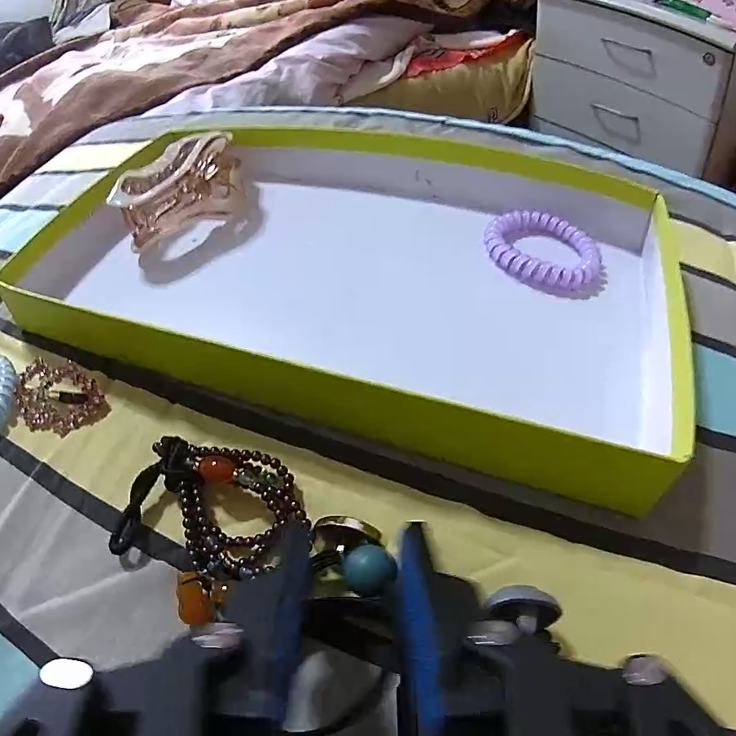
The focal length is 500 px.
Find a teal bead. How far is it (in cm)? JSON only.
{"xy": [369, 566], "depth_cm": 11.8}
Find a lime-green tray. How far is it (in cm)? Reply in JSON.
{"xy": [627, 478], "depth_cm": 12.0}
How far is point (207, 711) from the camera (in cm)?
6.1
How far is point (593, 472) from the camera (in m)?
0.124
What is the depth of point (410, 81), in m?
0.718
